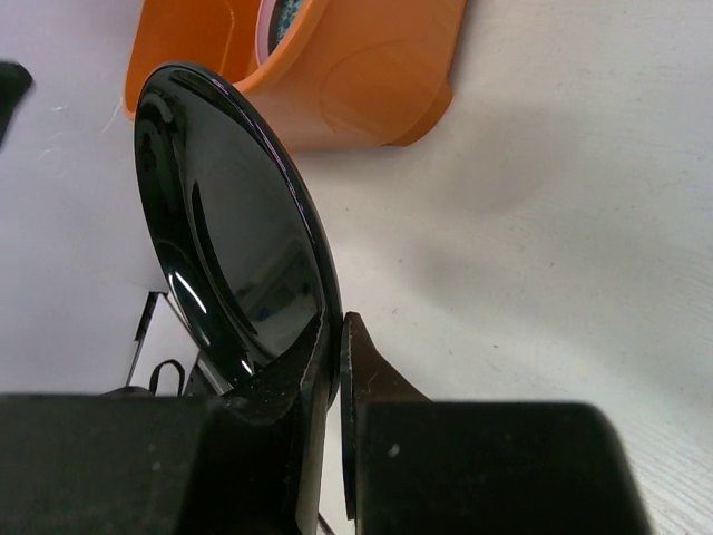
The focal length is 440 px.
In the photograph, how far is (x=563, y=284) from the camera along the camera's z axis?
286mm

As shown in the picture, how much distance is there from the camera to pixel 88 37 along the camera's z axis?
563 mm

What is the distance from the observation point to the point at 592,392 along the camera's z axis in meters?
0.264

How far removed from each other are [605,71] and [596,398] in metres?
0.214

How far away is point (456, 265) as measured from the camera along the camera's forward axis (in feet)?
1.138

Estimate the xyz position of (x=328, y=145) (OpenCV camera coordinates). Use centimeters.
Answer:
(-2.9, -12.9, 43.6)

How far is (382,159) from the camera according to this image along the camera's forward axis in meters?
0.425

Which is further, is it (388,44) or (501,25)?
(501,25)

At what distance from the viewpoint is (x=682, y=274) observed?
0.242 m

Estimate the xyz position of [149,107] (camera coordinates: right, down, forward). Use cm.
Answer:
(-8.7, -7.0, 18.3)

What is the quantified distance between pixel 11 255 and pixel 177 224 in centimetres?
55.5

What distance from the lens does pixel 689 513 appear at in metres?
0.223

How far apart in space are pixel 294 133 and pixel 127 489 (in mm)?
397

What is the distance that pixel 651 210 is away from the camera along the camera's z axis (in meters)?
0.257

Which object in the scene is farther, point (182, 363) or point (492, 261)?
point (182, 363)

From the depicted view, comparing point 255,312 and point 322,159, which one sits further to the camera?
point 322,159

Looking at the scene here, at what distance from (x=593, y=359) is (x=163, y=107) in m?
0.270

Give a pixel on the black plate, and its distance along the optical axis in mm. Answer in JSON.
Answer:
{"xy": [228, 251], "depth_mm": 202}
